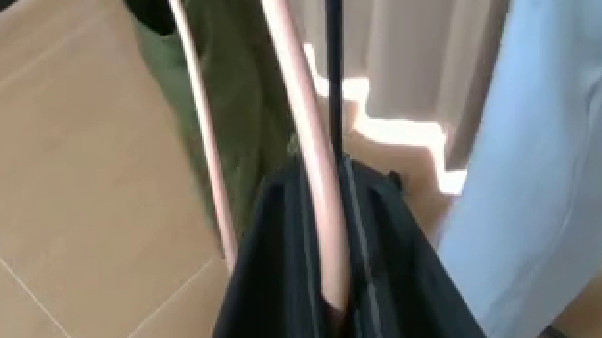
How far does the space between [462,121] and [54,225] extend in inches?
32.70

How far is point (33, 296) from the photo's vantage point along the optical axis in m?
1.18

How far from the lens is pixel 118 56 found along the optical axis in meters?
1.48

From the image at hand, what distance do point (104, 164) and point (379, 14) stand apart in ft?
2.26

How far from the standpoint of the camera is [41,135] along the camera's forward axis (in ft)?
4.58

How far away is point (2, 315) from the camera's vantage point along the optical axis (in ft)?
3.84

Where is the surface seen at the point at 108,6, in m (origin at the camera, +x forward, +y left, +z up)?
(1.591, 0.491, 0.411)

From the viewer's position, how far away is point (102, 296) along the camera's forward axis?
45.92 inches

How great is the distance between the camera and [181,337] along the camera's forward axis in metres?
1.10

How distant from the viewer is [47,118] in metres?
1.42

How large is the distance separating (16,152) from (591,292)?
119.8 centimetres

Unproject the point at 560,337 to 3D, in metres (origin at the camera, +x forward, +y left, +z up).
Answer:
(0.994, -0.415, -0.271)

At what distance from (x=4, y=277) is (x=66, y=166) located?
0.885 ft

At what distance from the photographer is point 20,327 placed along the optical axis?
1.15 metres

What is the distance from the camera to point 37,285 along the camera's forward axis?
119.6 centimetres

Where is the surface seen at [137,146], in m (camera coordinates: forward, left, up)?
(1.340, 0.355, 0.046)
